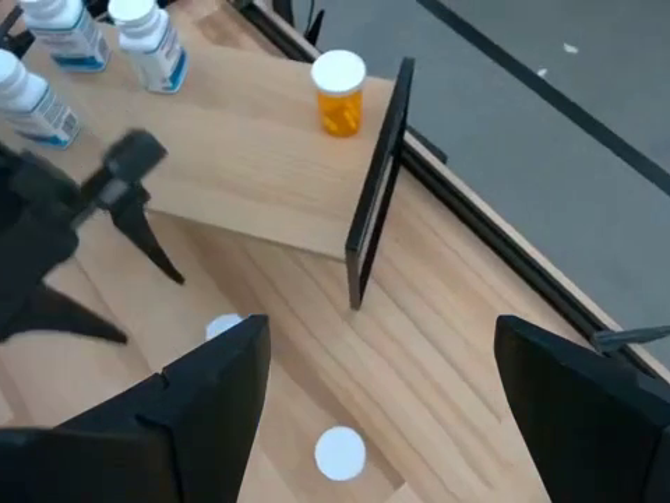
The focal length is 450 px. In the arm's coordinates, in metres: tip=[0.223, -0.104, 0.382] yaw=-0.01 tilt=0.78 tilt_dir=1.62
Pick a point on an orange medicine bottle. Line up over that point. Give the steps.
Orange medicine bottle: pixel (338, 67)
Spot straight below the gripper: (374, 428)
Offset right in the image: about -0.027 m
Offset up in the image: about 0.265 m
Image right, in the arm's axes = (cos(yaw), sin(yaw)) = (cos(-0.01), sin(-0.01)) = (1.000, -0.010)
Image up, in the arm's axes = (-sin(yaw), cos(yaw)) = (0.010, 1.000)
Move = offset right * image right + offset up * image up = -0.027 * (1.000, -0.010) + 0.265 * (0.010, 1.000) = (-0.024, 0.265) m
Goal = tip + move = (0.223, -0.104) + (-0.024, 0.265) = (0.199, 0.161) m
Length of the move = sqrt((-0.024)^2 + 0.265^2) = 0.266 m
Already lined up (within 0.02 m)? 0.266 >= 0.02, so no
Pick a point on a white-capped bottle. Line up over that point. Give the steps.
White-capped bottle: pixel (16, 91)
Spot straight below the gripper: (374, 428)
Offset right in the image: about -0.295 m
Offset up in the image: about 0.247 m
Image right, in the arm's axes = (cos(yaw), sin(yaw)) = (cos(-0.01), sin(-0.01)) = (1.000, -0.010)
Image up, in the arm's axes = (-sin(yaw), cos(yaw)) = (0.010, 1.000)
Move = offset right * image right + offset up * image up = -0.295 * (1.000, -0.010) + 0.247 * (0.010, 1.000) = (-0.293, 0.250) m
Goal = tip + move = (0.223, -0.104) + (-0.293, 0.250) = (-0.070, 0.146) m
Length of the move = sqrt((-0.293)^2 + 0.250^2) = 0.385 m
Already lined up (within 0.02 m)? 0.385 >= 0.02, so no
